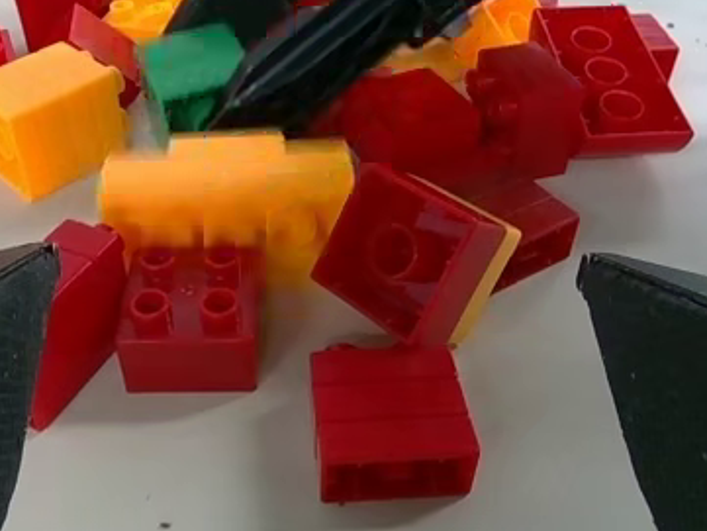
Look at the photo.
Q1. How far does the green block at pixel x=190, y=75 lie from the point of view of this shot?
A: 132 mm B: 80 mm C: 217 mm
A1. C

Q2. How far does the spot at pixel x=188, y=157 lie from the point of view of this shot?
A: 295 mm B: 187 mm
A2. B

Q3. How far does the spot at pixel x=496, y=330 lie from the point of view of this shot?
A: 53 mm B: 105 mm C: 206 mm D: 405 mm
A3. C

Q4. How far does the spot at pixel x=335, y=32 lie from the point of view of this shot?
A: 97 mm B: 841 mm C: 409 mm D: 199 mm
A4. D

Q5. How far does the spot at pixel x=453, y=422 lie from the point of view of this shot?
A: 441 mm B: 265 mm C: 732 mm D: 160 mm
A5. D

